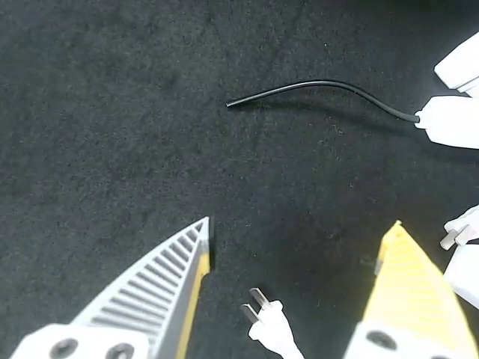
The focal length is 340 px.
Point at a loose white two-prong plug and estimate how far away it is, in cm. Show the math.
Location: (267, 330)
Endpoints: (248, 335), (287, 319)
Apparent size = sqrt((287 - 248)^2 + (335 - 319)^2) = 42 px
Real size ≈ 2.4 cm
Depth = focal length * real size / apparent size = 340 * 2.4 / 42 = 19.4 cm
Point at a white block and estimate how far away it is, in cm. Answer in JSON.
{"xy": [453, 120], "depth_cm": 21.2}
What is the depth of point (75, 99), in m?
0.210
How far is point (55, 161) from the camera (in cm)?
20.2
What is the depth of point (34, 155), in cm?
20.1
